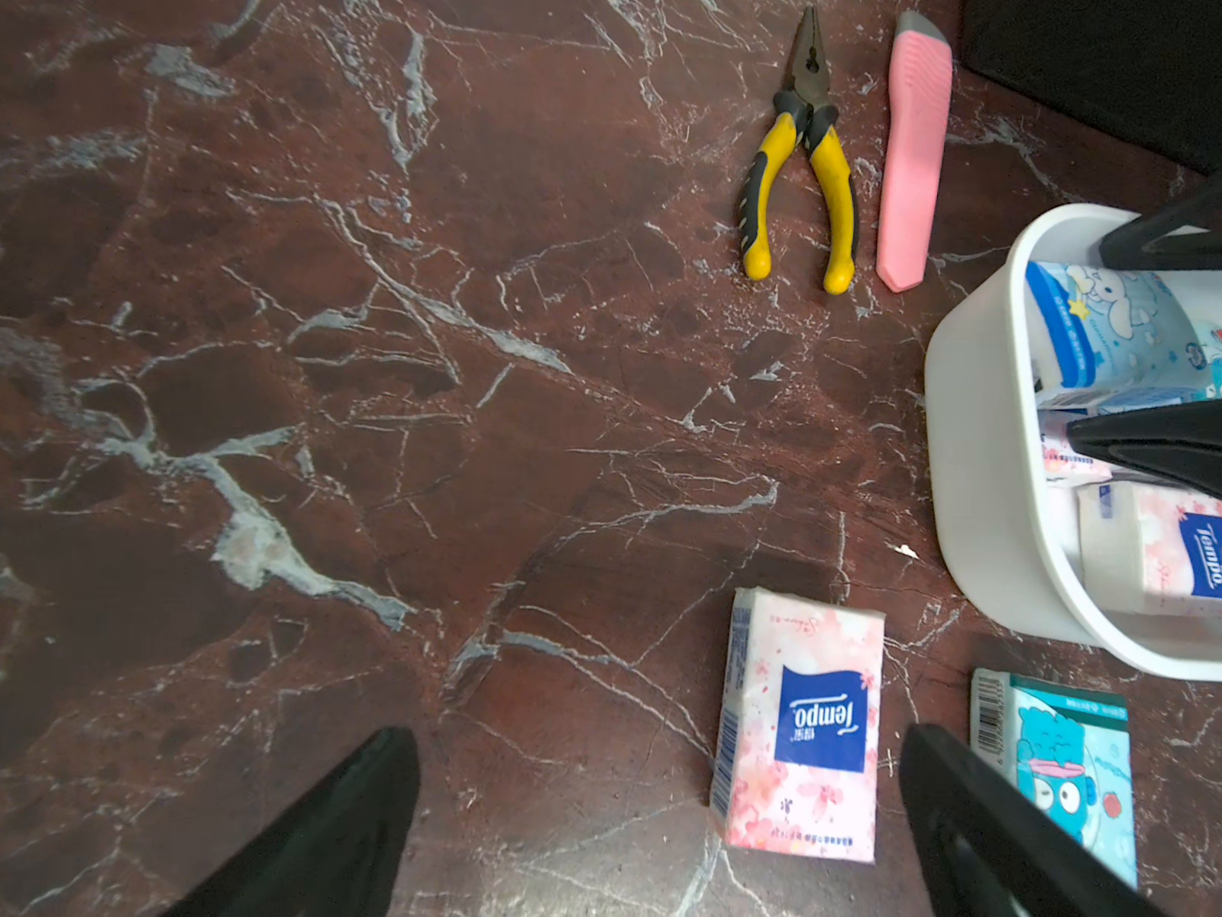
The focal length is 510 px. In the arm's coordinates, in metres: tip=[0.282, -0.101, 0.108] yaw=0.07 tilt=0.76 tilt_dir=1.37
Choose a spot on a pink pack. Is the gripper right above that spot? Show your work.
Pink pack: at (793, 791)
Going straight down, the gripper lands at: (590, 676)
Offset right in the picture ≈ 0.062 m
Offset up in the picture ≈ -0.030 m
Picture right, in the arm's axes = (cos(yaw), sin(yaw)) = (cos(0.07), sin(0.07)) = (0.998, 0.070)
Picture up, in the arm's axes = (-sin(yaw), cos(yaw)) = (-0.070, 0.998)
Move = offset right * picture right + offset up * picture up = 0.062 * (0.998, 0.070) + (-0.030) * (-0.070, 0.998) = (0.064, -0.026) m
Goal = tip + move = (0.282, -0.101) + (0.064, -0.026) = (0.346, -0.127) m
Length of the move = sqrt(0.064^2 + (-0.026)^2) = 0.069 m
Lined up (within 0.02 m)? 0.069 >= 0.02, so no
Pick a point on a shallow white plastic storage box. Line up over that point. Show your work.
Shallow white plastic storage box: at (982, 374)
Going straight down, the gripper lands at: (590, 676)
Offset right in the picture ≈ 0.141 m
Offset up in the picture ≈ 0.103 m
Picture right, in the arm's axes = (cos(yaw), sin(yaw)) = (cos(0.07), sin(0.07)) = (0.998, 0.070)
Picture up, in the arm's axes = (-sin(yaw), cos(yaw)) = (-0.070, 0.998)
Move = offset right * picture right + offset up * picture up = 0.141 * (0.998, 0.070) + 0.103 * (-0.070, 0.998) = (0.134, 0.113) m
Goal = tip + move = (0.282, -0.101) + (0.134, 0.113) = (0.416, 0.012) m
Length of the move = sqrt(0.134^2 + 0.113^2) = 0.175 m
Lined up to begin with (within 0.02 m)? 0.175 >= 0.02, so no
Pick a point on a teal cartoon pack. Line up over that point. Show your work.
Teal cartoon pack: at (1049, 733)
Going straight down, the gripper lands at: (590, 676)
Offset right in the picture ≈ 0.166 m
Offset up in the picture ≈ -0.020 m
Picture right, in the arm's axes = (cos(yaw), sin(yaw)) = (cos(0.07), sin(0.07)) = (0.998, 0.070)
Picture up, in the arm's axes = (-sin(yaw), cos(yaw)) = (-0.070, 0.998)
Move = offset right * picture right + offset up * picture up = 0.166 * (0.998, 0.070) + (-0.020) * (-0.070, 0.998) = (0.167, -0.008) m
Goal = tip + move = (0.282, -0.101) + (0.167, -0.008) = (0.449, -0.109) m
Length of the move = sqrt(0.167^2 + (-0.008)^2) = 0.167 m
Lined up to begin with (within 0.02 m)? 0.167 >= 0.02, so no
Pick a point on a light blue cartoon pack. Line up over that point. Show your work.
Light blue cartoon pack: at (1110, 329)
Going straight down, the gripper lands at: (590, 676)
Offset right in the picture ≈ 0.190 m
Offset up in the picture ≈ 0.120 m
Picture right, in the arm's axes = (cos(yaw), sin(yaw)) = (cos(0.07), sin(0.07)) = (0.998, 0.070)
Picture up, in the arm's axes = (-sin(yaw), cos(yaw)) = (-0.070, 0.998)
Move = offset right * picture right + offset up * picture up = 0.190 * (0.998, 0.070) + 0.120 * (-0.070, 0.998) = (0.181, 0.133) m
Goal = tip + move = (0.282, -0.101) + (0.181, 0.133) = (0.463, 0.032) m
Length of the move = sqrt(0.181^2 + 0.133^2) = 0.225 m
Lined up to begin with (within 0.02 m)? 0.225 >= 0.02, so no
